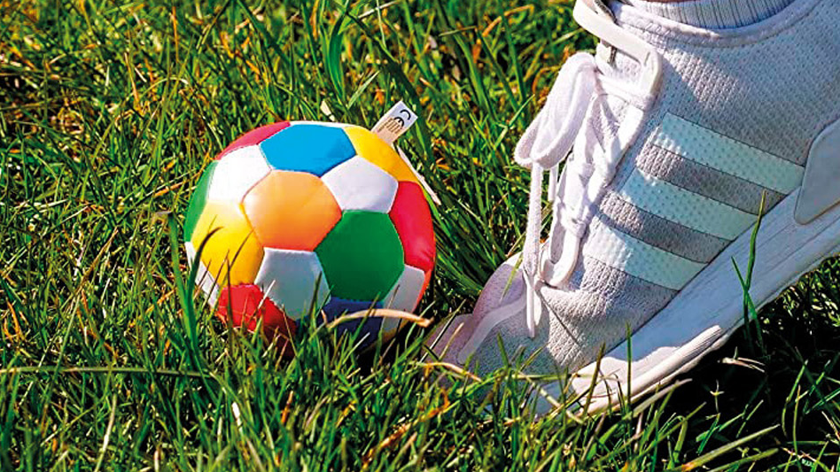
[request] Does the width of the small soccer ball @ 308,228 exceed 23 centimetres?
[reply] No.
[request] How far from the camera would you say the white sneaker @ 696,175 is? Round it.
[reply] 111 centimetres.
